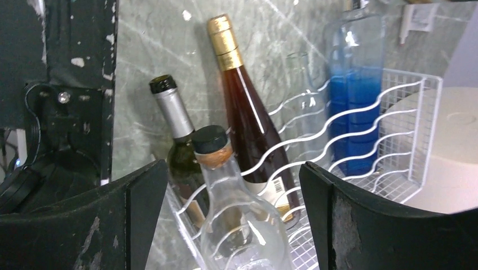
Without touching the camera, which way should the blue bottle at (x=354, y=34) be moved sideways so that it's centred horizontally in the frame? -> Left
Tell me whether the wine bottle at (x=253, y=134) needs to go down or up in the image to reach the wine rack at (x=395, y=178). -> Down
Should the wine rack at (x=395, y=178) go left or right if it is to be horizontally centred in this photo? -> Left
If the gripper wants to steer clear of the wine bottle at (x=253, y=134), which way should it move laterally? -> Left
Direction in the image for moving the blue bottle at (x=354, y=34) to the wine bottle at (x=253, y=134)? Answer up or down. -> Down
